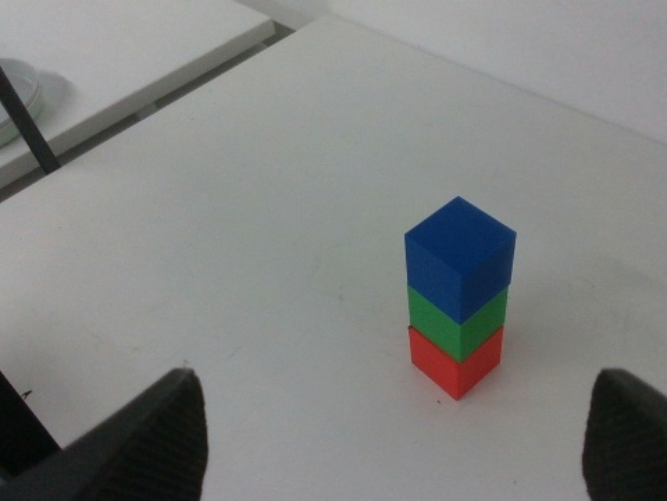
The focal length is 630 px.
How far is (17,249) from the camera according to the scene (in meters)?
0.65

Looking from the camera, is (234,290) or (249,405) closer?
(249,405)

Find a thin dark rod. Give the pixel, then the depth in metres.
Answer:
(0, 85), 0.654 metres

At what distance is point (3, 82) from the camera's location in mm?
653

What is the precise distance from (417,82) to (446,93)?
0.136 feet

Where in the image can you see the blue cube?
(457, 258)

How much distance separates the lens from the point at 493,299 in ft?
1.36

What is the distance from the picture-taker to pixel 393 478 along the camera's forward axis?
0.45 meters

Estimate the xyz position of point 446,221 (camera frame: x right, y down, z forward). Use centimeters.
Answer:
(7.1, -1.8, 39.2)

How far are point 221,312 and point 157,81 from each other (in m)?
0.40

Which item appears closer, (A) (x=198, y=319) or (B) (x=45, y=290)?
(A) (x=198, y=319)

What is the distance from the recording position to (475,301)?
0.40m

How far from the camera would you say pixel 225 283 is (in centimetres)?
58.3

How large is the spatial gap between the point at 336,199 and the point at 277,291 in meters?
0.12

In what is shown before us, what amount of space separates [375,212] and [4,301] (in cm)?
35.9

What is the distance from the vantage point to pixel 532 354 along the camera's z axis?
49.5cm

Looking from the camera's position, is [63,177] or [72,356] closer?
[72,356]

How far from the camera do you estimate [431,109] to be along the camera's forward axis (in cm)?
71.3

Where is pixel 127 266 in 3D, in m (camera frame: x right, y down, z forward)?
(-0.197, 0.015, 0.614)
